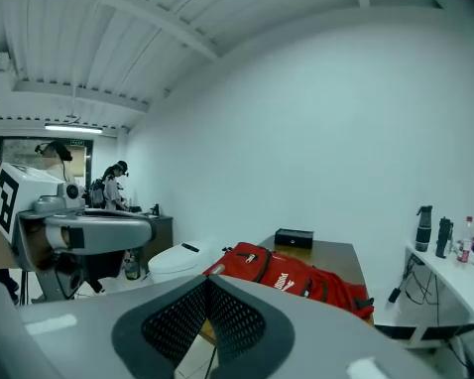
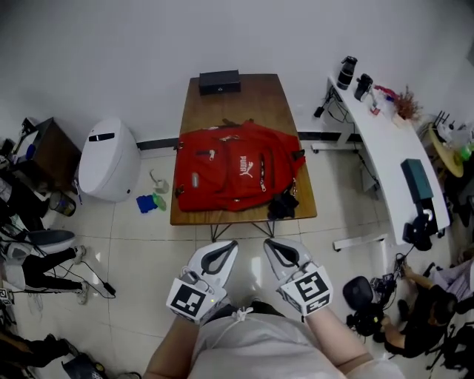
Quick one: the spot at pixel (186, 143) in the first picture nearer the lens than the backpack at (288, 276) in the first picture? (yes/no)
No.

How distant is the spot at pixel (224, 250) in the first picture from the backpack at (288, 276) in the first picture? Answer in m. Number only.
0.30

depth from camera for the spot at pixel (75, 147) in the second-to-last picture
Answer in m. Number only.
2.83

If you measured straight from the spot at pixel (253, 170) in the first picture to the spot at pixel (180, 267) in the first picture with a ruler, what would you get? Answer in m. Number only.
1.08

